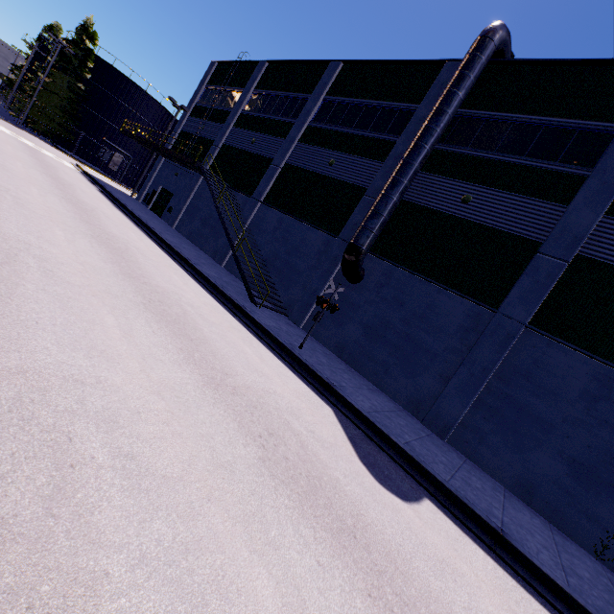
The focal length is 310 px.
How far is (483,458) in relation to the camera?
10383mm

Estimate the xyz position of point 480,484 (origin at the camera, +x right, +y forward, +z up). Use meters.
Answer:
(4.87, 8.63, -5.00)

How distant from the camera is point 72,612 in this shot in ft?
6.49

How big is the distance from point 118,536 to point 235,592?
3.62 ft

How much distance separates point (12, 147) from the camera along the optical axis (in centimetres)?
1803

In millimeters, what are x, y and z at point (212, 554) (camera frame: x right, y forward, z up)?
(-874, 2840, -2285)

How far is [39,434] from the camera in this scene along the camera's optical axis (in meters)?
2.95

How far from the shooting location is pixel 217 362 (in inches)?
267

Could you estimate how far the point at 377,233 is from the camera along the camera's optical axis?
1359 centimetres

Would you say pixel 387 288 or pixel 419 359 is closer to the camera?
pixel 419 359

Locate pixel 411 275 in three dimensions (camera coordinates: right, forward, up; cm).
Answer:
(454, 1338, 136)

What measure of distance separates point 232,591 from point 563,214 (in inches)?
545

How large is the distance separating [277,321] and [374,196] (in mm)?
7859

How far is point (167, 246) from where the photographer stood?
53.7ft

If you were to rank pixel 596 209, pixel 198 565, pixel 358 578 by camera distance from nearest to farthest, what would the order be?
1. pixel 198 565
2. pixel 358 578
3. pixel 596 209

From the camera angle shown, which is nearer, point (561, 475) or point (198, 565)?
point (198, 565)

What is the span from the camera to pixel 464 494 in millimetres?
7234

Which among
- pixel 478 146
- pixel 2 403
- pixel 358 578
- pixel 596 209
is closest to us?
pixel 2 403

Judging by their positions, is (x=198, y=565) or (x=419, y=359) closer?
(x=198, y=565)

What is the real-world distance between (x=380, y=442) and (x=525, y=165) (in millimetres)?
12002

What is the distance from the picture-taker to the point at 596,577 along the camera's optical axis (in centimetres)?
721

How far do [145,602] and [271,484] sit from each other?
2.06 meters

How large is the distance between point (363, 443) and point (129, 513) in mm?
5571
